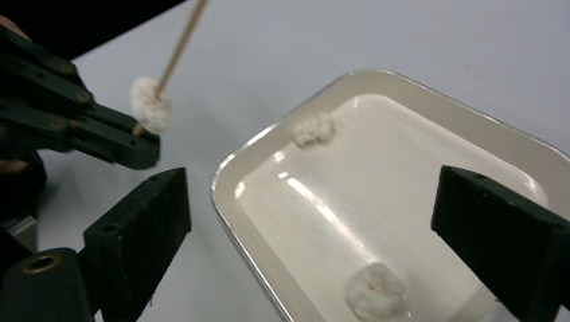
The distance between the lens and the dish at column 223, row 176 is 7.4in.
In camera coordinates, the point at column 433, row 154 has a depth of 6.9in.
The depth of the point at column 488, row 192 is 2.9in.
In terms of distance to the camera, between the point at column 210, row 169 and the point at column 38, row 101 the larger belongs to the point at column 210, row 169.
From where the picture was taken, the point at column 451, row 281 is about 5.2in away.
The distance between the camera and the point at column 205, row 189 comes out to 8.1in.
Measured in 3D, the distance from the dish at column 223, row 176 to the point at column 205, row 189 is 1.1in.
